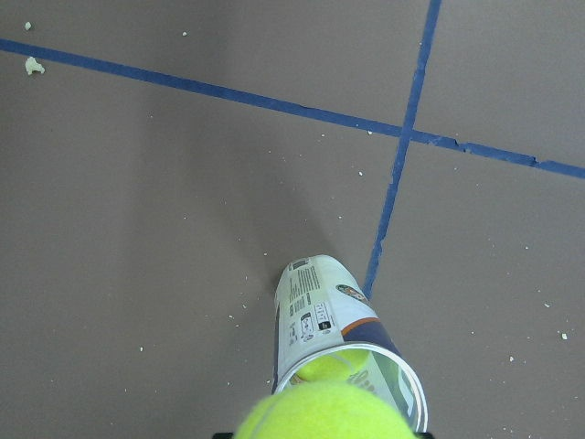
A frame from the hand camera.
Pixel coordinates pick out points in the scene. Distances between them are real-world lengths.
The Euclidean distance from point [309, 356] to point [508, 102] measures 30.6 cm.
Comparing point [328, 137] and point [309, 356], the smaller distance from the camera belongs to point [309, 356].
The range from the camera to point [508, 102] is 38.4 cm.
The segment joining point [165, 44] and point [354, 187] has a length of 20.9 cm.
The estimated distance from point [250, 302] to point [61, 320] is 18.1 cm.
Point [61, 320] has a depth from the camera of 40.5 cm.
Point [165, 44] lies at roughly 36.9 cm from the camera.
